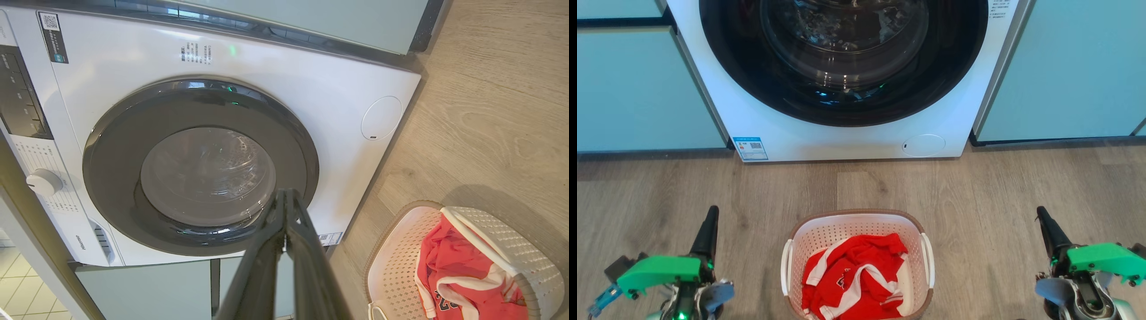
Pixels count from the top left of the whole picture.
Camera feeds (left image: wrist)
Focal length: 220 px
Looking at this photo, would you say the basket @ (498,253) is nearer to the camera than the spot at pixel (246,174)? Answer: yes
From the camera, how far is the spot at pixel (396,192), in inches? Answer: Roughly 23.2 inches.
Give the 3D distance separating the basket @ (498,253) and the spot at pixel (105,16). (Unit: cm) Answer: My estimate is 63.5 centimetres.
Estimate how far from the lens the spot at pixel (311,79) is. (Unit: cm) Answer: The depth is 43.6 centimetres.
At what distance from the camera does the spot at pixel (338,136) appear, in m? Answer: I'd say 0.524 metres.
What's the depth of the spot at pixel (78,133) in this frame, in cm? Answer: About 39.7 centimetres from the camera.
